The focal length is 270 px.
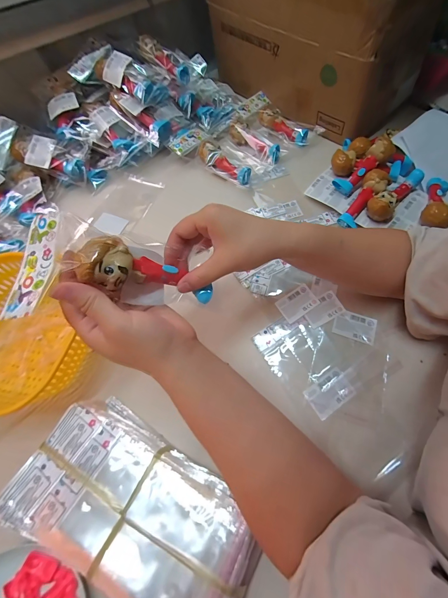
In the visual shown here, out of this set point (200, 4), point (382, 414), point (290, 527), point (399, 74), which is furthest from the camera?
point (200, 4)

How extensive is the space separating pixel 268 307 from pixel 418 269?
0.212 metres

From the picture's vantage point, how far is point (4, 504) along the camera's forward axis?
1.127ft

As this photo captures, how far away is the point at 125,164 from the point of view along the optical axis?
0.548 m

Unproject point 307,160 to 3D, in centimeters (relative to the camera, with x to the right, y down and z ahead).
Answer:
(18.4, -30.2, 52.3)

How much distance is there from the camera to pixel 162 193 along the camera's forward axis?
0.534 meters

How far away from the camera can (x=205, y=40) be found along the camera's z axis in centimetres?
58.5

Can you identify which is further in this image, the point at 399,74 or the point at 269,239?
the point at 399,74

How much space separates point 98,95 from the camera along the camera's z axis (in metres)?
0.519

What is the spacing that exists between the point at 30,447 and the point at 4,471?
0.105 ft

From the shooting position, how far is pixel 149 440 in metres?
0.363

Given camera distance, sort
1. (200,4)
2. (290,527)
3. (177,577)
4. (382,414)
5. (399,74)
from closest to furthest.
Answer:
1. (290,527)
2. (177,577)
3. (382,414)
4. (399,74)
5. (200,4)

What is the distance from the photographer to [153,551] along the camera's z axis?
12.13 inches

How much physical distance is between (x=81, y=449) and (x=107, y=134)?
521 millimetres

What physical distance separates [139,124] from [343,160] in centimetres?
40.7

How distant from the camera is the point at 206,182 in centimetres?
52.1

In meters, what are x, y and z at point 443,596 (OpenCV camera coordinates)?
(0.133, 0.174, 0.166)

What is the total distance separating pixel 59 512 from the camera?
33.4 cm

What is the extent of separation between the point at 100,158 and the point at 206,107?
0.821 ft

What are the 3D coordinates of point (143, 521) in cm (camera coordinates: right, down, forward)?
(-7.4, 21.9, 31.9)

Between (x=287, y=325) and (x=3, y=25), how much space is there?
750mm

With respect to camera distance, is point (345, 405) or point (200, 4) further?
point (200, 4)

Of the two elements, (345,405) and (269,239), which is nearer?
(269,239)
